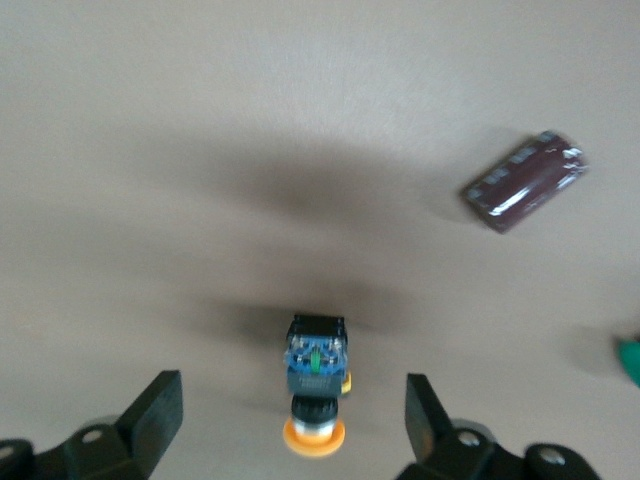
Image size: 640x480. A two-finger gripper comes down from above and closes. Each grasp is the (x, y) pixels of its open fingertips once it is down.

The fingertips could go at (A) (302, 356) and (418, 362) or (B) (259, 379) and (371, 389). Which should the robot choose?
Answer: B

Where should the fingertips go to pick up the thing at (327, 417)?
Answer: [[274, 371], [360, 377]]

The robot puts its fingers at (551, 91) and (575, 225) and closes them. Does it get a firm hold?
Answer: No

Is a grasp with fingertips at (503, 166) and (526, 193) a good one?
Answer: No

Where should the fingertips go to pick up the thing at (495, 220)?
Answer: [[485, 145], [543, 213]]

